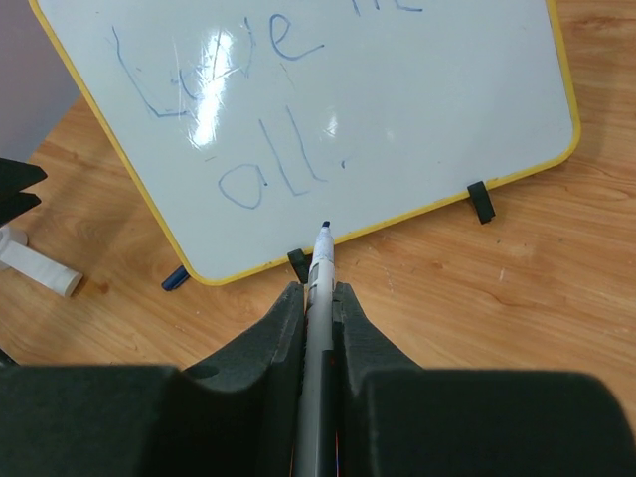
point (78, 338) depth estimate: 474 mm
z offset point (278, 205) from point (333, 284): 217 mm
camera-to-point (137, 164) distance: 356 mm
